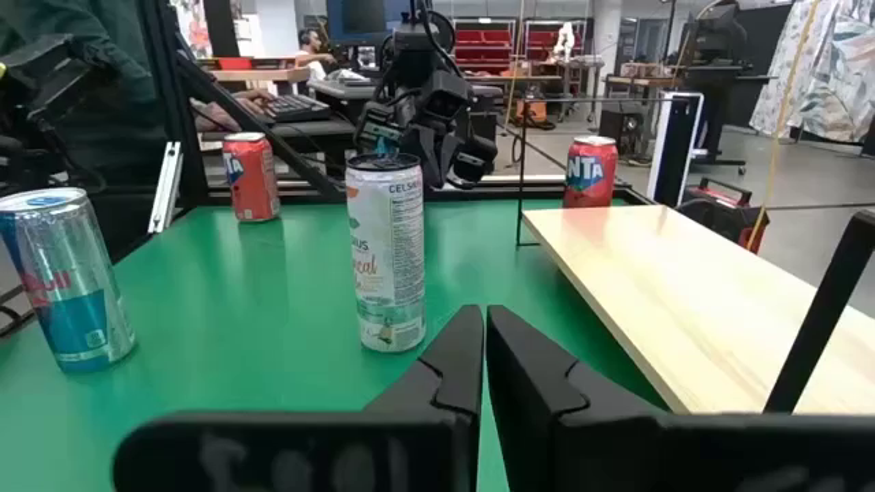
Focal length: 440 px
To be level with the silver can at pixel 384,176, the gripper must still advance 21 cm.
Aligning the TCP with the silver can at pixel 384,176 requires a shift to the left.
